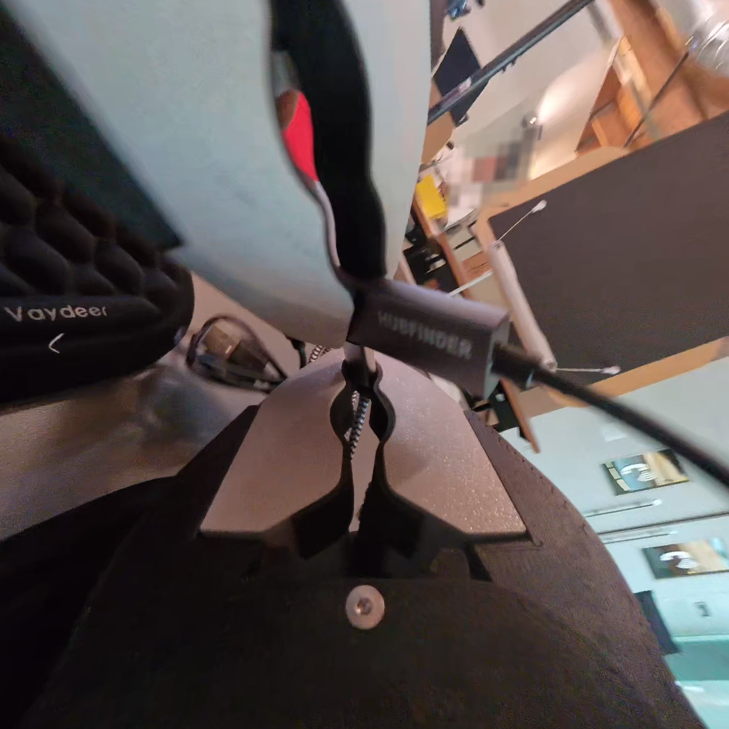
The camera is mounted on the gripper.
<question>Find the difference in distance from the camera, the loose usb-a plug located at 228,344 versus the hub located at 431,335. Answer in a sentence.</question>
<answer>With the hub located at 431,335 set to zero depth, the loose usb-a plug located at 228,344 sits at 8.8 cm.</answer>
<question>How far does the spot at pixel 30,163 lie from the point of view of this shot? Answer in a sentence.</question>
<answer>The depth of the spot at pixel 30,163 is 10.8 cm.</answer>
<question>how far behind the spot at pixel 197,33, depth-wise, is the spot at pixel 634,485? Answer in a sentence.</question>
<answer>The additional distance from the camera to the spot at pixel 634,485, beyond the spot at pixel 197,33, is 401.8 cm.</answer>
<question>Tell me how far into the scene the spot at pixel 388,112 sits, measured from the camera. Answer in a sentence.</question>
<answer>From the viewpoint of this photo, the spot at pixel 388,112 is 6.7 cm away.</answer>
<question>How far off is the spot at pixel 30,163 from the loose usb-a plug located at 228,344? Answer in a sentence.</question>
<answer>The actual distance between the loose usb-a plug located at 228,344 and the spot at pixel 30,163 is close to 8.8 cm.</answer>
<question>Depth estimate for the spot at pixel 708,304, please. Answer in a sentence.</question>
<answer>The range from the camera to the spot at pixel 708,304 is 46.4 cm.</answer>
